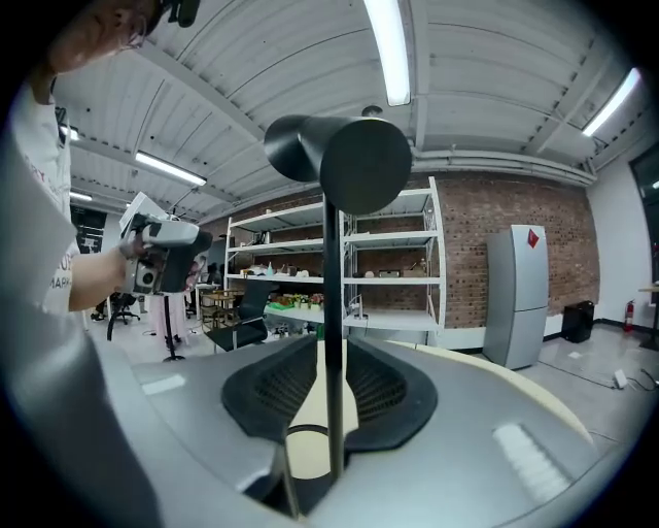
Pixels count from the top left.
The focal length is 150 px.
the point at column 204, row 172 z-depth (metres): 2.2
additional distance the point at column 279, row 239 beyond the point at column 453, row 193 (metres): 1.0
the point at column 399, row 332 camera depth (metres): 1.8
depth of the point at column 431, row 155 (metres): 1.5
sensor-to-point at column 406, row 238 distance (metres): 1.4
